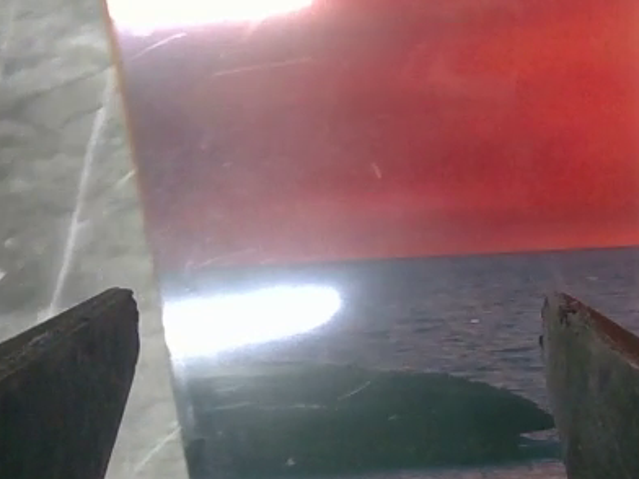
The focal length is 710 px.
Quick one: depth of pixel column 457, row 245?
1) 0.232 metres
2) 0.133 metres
1)
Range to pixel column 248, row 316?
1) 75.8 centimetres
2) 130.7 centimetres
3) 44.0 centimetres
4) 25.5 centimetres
4)
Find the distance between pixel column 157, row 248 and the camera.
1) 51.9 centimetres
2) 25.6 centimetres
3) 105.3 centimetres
2)
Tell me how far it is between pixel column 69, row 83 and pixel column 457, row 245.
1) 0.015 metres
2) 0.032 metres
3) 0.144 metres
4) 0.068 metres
3)
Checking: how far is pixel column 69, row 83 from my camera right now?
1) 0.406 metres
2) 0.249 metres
2)
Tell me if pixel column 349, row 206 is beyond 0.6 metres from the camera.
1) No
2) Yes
1)
